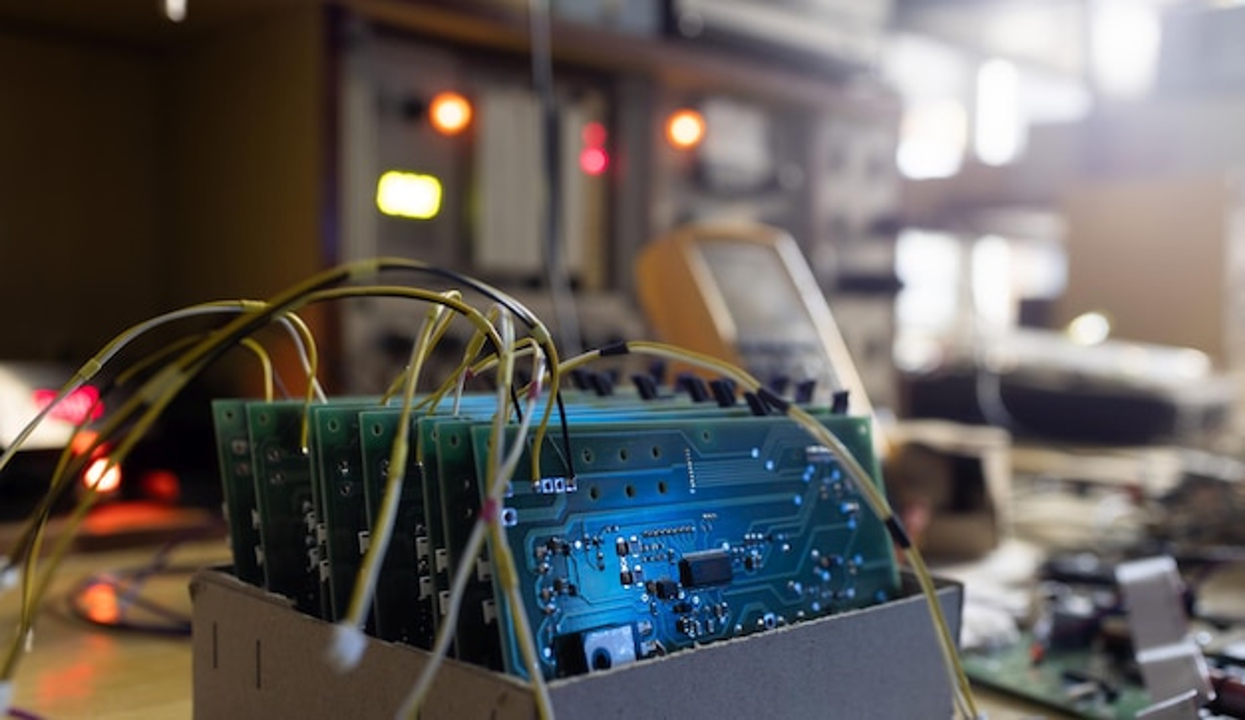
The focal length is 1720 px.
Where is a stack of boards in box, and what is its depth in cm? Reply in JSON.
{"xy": [571, 530], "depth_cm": 52.8}
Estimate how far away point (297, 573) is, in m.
0.573
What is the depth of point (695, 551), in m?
0.557
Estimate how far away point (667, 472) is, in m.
0.557
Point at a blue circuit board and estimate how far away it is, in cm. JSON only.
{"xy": [685, 536], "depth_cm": 55.6}
